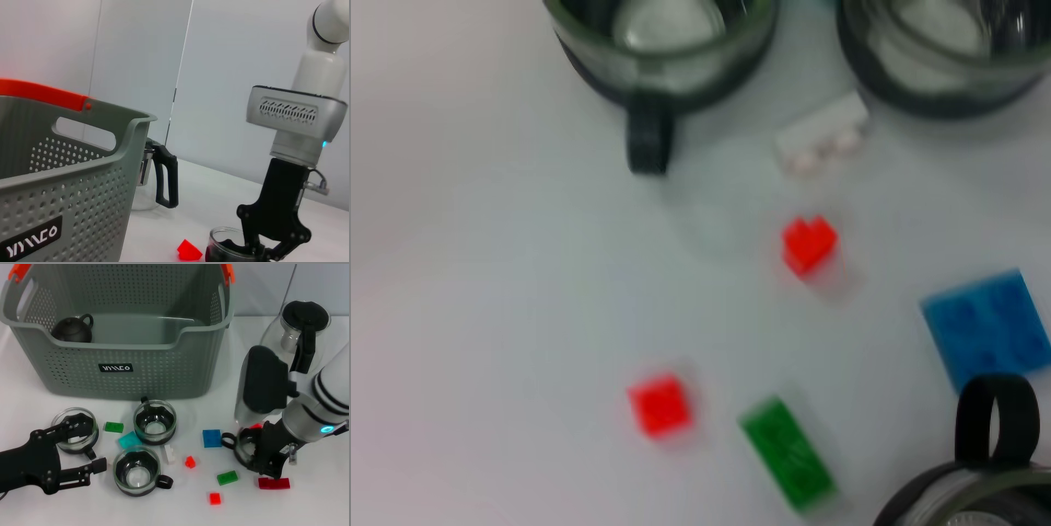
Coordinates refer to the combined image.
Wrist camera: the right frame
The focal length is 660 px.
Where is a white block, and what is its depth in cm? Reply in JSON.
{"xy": [823, 136], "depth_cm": 23.5}
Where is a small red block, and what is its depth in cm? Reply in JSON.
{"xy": [660, 405], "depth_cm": 21.9}
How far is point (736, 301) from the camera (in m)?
0.226
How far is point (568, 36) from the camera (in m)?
0.213
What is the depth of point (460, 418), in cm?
21.9
